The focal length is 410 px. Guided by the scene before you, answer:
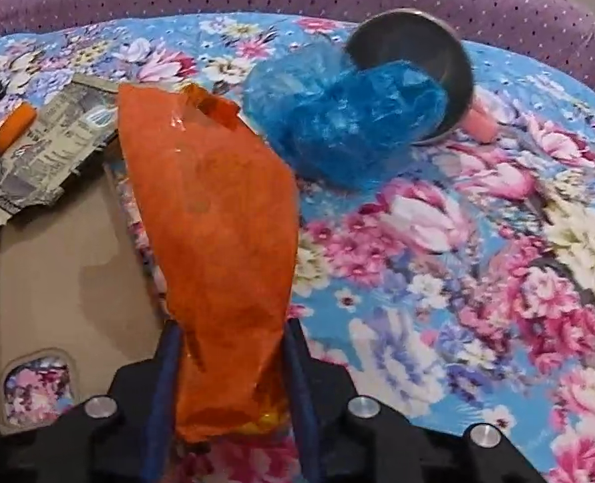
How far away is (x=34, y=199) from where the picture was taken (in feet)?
0.58

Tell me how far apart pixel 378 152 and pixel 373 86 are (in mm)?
29

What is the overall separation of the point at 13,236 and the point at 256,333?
0.15 meters

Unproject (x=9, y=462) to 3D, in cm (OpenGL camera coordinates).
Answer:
(-5.2, -4.3, -5.5)

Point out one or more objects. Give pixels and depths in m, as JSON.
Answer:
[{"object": "orange bag", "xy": [212, 239], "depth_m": 0.117}]

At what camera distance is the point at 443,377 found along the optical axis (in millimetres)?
138

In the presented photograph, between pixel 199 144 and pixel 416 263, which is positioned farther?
pixel 416 263

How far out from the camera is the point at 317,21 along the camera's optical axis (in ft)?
1.11

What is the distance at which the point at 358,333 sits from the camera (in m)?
0.15

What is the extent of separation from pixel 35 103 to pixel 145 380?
0.994ft

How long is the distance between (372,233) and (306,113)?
61 mm

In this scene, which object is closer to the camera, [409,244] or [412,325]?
[412,325]

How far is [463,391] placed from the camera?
133 mm

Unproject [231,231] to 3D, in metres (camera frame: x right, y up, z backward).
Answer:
(-0.020, 0.003, -0.122)

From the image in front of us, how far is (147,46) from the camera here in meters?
0.33

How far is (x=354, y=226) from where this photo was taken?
186 mm

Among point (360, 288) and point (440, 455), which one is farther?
point (360, 288)

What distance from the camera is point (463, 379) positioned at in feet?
0.45
